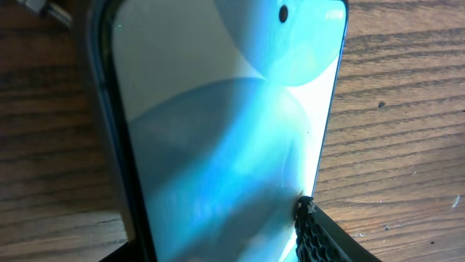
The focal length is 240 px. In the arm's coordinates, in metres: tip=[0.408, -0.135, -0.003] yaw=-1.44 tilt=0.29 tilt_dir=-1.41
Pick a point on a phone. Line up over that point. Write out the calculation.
Phone: at (213, 70)
Spot straight below the gripper: (230, 215)
Gap right in the image ≈ -0.006 m
Gap up in the image ≈ 0.059 m
Image right, in the arm's axes = (cos(yaw), sin(yaw)) = (cos(-1.44), sin(-1.44)) = (0.130, -0.991)
Image up, in the arm's axes = (-sin(yaw), cos(yaw)) = (0.991, 0.130)
Move = gap right · image right + gap up · image up = -0.006 · (0.130, -0.991) + 0.059 · (0.991, 0.130) = (0.058, 0.014) m
Goal = tip + move = (0.408, -0.135) + (0.058, 0.014) = (0.466, -0.121) m
Length of the move = √(0.058² + 0.014²) = 0.060 m
Lined up already (within 0.02 m)? 0.060 ≥ 0.02, so no
